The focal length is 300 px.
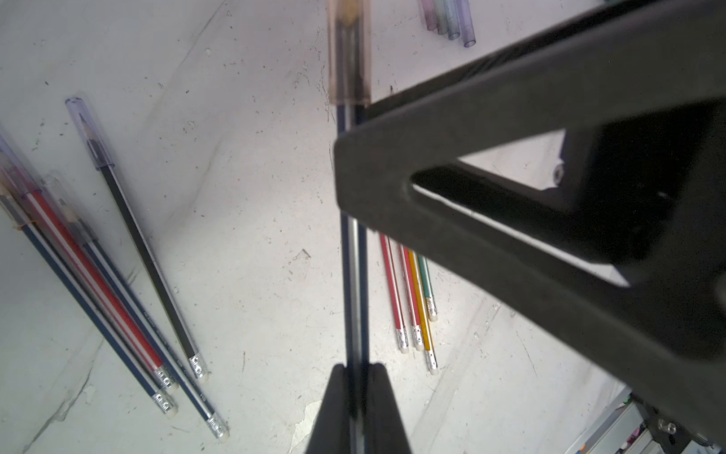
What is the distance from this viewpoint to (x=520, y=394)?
0.910 ft

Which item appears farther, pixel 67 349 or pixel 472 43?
pixel 472 43

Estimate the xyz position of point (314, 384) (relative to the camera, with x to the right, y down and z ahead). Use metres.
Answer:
(-0.037, 0.110, 0.234)

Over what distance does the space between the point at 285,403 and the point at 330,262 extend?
101 mm

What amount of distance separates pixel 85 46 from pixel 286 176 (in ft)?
0.522

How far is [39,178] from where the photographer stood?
19.5 centimetres

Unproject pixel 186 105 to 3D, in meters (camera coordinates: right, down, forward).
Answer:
(-0.130, -0.084, 0.218)

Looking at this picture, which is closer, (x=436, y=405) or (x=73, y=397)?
(x=73, y=397)

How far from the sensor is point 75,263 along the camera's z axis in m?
0.196

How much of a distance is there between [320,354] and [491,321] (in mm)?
151

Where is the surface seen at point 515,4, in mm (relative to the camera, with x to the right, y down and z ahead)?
(153, -209, 292)

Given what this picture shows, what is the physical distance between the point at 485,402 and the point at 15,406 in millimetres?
332

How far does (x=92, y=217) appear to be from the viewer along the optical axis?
202 millimetres

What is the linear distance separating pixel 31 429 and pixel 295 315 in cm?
16.9

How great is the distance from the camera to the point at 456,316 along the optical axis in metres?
0.265

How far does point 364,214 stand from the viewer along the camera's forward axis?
75mm

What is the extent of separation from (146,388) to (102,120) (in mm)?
173

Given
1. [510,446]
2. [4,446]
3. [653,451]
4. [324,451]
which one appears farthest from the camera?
[653,451]

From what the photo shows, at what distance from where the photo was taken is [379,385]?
8.5 centimetres

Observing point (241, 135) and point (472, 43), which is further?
point (472, 43)

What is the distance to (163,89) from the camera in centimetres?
21.5

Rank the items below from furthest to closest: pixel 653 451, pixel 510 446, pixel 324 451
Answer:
1. pixel 653 451
2. pixel 510 446
3. pixel 324 451

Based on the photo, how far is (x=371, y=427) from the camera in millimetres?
72
